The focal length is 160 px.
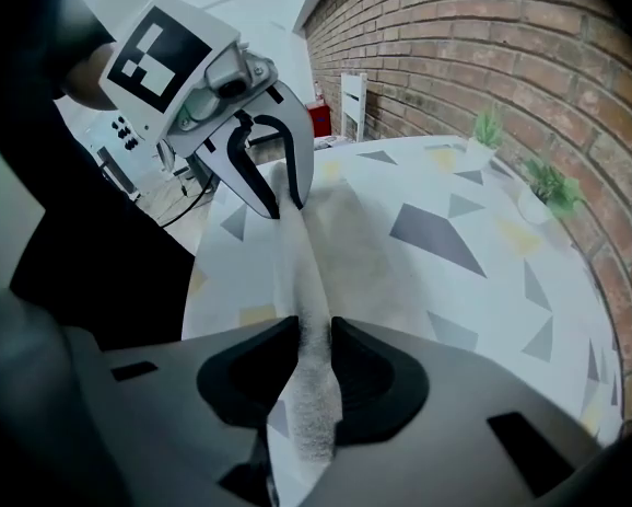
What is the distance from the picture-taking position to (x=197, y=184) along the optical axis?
1.817 meters

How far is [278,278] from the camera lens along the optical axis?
6.24 inches

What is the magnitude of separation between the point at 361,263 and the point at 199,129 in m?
0.188

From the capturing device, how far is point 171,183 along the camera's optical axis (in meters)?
2.089

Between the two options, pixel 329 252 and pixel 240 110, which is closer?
pixel 240 110

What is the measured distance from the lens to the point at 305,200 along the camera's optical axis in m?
0.158

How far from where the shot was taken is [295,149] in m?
0.124

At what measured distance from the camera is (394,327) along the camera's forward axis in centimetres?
12.8

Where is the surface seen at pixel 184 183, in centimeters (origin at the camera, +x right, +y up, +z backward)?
(-195.8, 99.4, -194.5)

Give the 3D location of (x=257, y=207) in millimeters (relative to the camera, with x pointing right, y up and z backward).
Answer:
(-57, 44, -153)

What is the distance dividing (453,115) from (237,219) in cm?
57.5

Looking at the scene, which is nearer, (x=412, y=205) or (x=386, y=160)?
(x=412, y=205)

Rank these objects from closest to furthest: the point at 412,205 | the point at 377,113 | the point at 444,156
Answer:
the point at 412,205 → the point at 444,156 → the point at 377,113

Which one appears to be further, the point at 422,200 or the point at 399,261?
the point at 422,200

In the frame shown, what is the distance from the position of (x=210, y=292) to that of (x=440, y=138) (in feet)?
1.740

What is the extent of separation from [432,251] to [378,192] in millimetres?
107

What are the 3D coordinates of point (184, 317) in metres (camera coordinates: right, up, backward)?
(-0.151, -0.076, -0.158)

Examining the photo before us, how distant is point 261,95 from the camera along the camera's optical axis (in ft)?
0.299

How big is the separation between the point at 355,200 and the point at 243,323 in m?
0.194

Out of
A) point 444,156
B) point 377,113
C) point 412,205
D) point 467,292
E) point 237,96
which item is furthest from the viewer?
point 377,113

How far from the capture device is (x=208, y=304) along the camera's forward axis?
16.2 centimetres

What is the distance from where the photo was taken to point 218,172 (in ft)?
0.407

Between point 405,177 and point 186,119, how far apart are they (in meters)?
0.274
